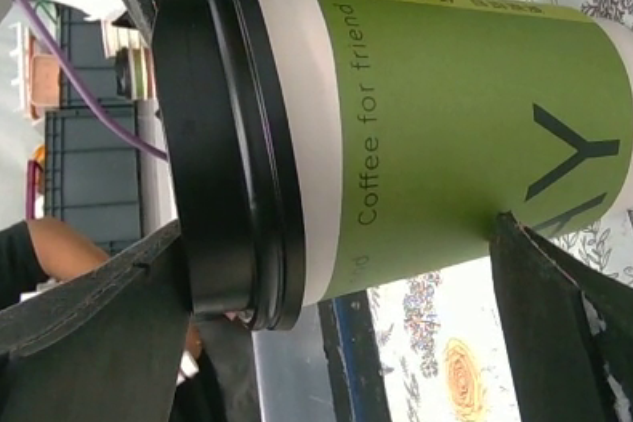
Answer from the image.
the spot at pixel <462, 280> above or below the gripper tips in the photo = below
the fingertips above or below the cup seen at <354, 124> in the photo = below
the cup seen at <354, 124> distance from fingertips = 36 millimeters
